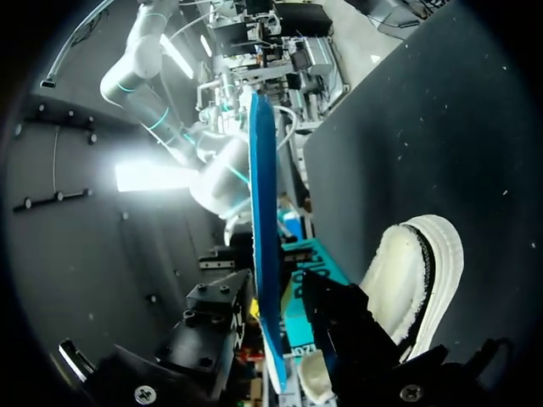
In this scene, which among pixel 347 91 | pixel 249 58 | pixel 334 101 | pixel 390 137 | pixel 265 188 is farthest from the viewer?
pixel 249 58

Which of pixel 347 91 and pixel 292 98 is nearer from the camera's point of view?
pixel 347 91

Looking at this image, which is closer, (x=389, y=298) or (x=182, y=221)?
(x=389, y=298)

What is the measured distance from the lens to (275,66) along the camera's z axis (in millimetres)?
1567

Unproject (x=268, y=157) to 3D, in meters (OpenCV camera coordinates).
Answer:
(-0.004, -0.021, 0.069)

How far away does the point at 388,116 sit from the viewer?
147mm

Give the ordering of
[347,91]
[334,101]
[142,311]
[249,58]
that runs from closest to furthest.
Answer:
[347,91], [334,101], [142,311], [249,58]

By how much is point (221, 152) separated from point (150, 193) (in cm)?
322.1

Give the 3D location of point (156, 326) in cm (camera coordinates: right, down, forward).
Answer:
(-222.7, 211.7, 214.5)

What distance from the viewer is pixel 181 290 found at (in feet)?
9.828

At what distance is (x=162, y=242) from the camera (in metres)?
2.704

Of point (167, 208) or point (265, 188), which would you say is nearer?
point (265, 188)

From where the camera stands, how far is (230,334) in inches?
2.58

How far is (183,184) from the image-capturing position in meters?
2.917

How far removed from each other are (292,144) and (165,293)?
3449 mm

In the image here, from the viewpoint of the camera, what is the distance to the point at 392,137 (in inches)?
6.03

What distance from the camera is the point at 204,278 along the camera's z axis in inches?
195.42

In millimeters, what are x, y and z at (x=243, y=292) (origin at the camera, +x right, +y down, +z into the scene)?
(-20, 46, 91)

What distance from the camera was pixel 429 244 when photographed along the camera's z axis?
0.296ft

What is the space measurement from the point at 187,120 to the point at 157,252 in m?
4.194

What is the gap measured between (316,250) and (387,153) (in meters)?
0.454

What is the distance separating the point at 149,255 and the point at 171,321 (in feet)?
4.767
